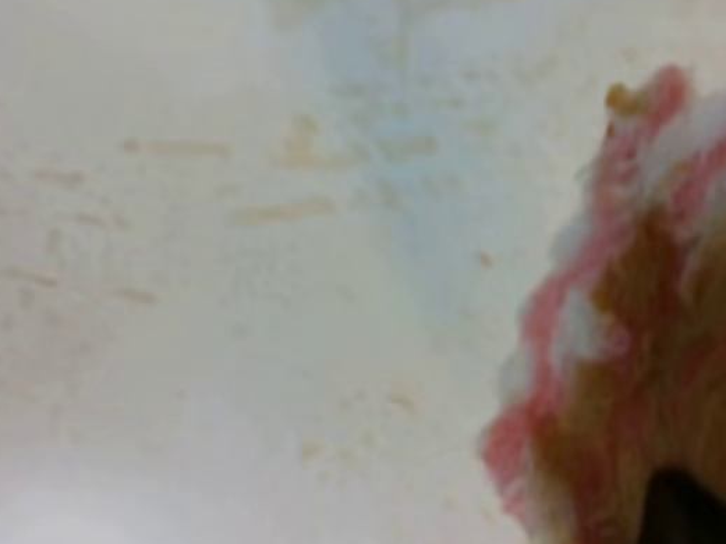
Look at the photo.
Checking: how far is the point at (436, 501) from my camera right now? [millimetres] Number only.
199
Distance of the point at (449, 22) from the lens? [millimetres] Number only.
200
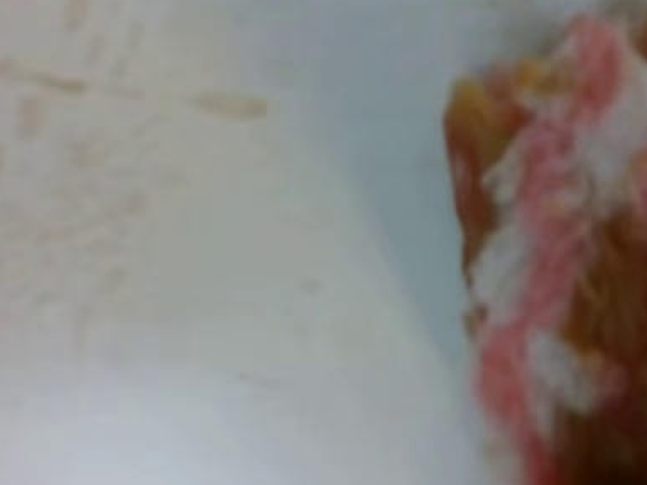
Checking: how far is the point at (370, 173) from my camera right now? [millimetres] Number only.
133
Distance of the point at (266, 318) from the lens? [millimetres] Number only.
141
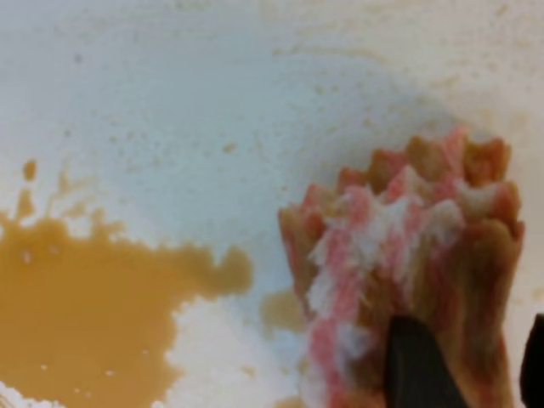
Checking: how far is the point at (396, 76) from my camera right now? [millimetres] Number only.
150
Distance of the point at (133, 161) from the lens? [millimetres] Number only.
167
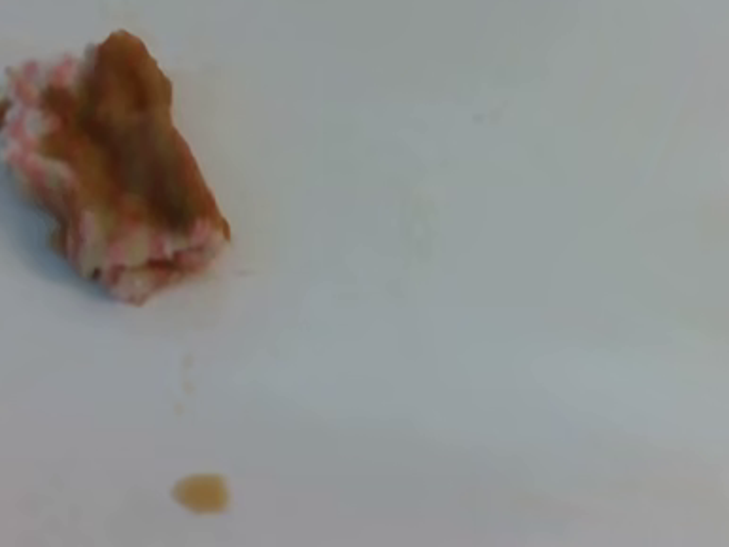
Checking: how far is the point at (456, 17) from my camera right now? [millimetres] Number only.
498
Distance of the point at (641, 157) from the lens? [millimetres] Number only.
438
